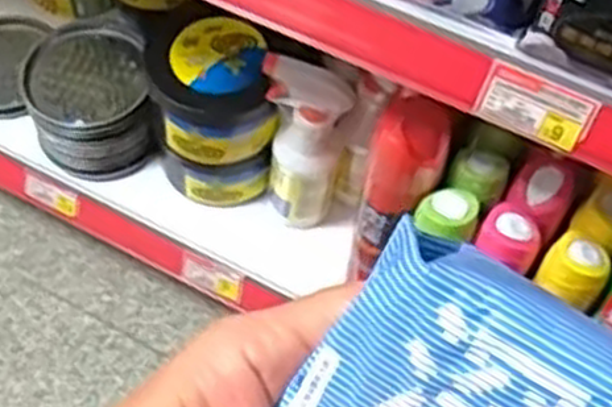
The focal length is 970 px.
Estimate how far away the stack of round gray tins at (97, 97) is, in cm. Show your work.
Edges: (105, 16), (104, 179)
True size ≈ 18.0 cm
Size in the image = √((105 - 104)² + (179 - 16)²) = 163 px
Depth = focal length · true size / size in the image = 970 · 18.0 / 163 = 107.1 cm
